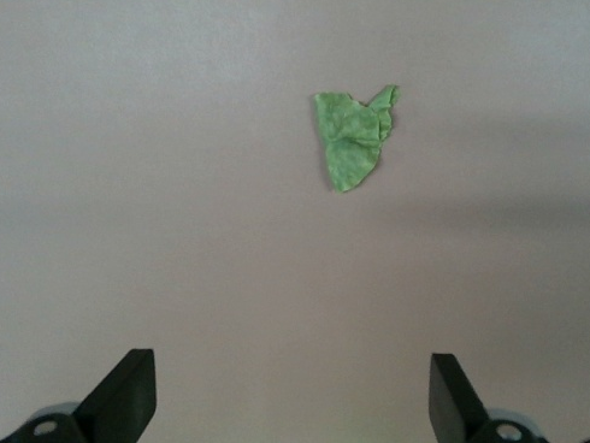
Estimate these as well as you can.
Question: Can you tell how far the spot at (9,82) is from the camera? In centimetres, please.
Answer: 57.4 cm.

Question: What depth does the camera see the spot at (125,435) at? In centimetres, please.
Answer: 13.5 cm.

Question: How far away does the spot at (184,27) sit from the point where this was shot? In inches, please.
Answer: 20.9 in.

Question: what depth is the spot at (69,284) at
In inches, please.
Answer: 25.6 in.

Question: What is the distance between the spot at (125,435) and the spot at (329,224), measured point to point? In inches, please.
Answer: 18.1 in.

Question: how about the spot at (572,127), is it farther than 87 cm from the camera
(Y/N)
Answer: N.

